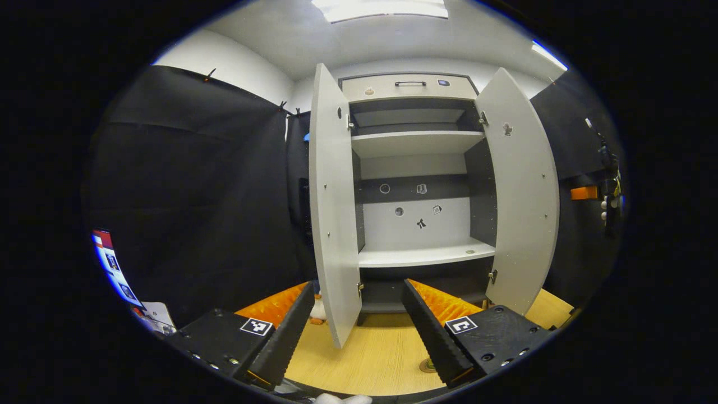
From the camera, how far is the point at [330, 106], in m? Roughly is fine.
0.35
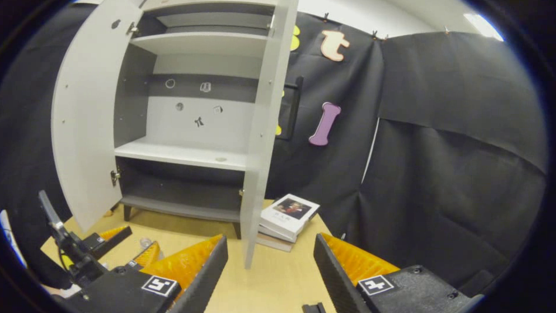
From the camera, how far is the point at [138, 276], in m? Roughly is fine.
0.05
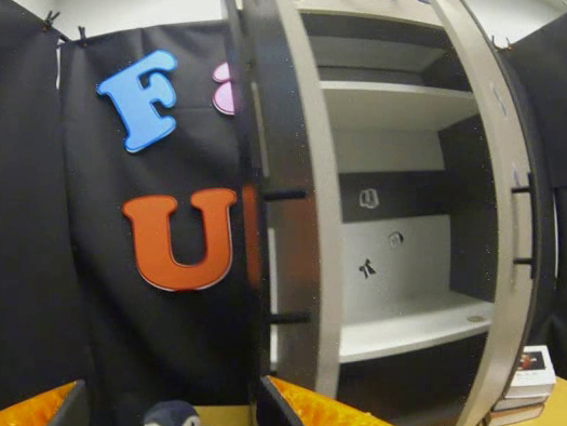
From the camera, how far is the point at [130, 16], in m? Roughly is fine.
1.23
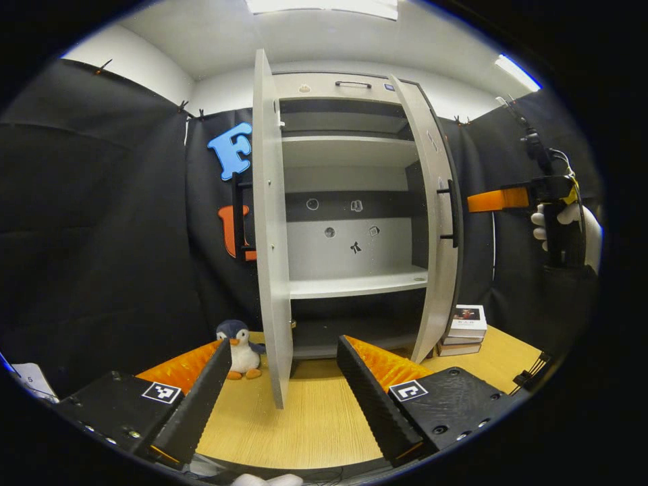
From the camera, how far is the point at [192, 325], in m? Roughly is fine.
0.84
